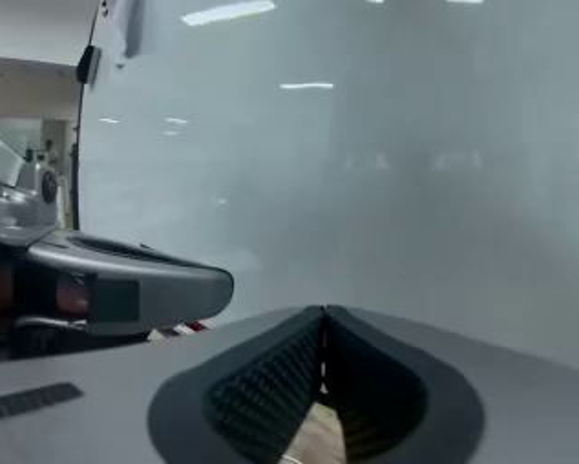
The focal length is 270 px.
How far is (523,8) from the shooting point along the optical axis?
123 mm

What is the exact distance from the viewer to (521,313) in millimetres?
179

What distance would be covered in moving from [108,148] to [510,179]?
0.753m

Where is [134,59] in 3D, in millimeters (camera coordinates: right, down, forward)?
(-340, -343, 476)

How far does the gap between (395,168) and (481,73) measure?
106mm

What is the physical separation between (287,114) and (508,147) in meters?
0.212

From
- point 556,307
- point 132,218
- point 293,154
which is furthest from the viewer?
point 132,218

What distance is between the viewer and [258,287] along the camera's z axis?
0.345m

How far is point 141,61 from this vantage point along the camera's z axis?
1.500ft

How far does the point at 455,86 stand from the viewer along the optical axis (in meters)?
0.173

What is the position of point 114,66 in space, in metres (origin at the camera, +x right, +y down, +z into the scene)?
(-0.442, -0.376, 0.544)

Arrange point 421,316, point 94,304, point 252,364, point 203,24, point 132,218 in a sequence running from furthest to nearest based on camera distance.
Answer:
point 132,218, point 203,24, point 421,316, point 94,304, point 252,364

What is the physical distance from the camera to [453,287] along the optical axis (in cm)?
20.9

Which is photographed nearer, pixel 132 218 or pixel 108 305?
pixel 108 305

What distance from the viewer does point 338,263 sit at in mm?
271

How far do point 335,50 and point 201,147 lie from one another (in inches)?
8.94

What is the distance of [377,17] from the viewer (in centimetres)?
19.5

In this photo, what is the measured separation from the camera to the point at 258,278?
0.342 metres

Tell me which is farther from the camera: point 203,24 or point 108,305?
point 203,24

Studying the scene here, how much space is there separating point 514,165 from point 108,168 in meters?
0.751

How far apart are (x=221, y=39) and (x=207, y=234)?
0.892ft

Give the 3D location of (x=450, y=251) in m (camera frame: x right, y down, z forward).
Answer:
(0.129, 0.020, 0.205)

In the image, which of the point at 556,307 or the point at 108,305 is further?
the point at 556,307
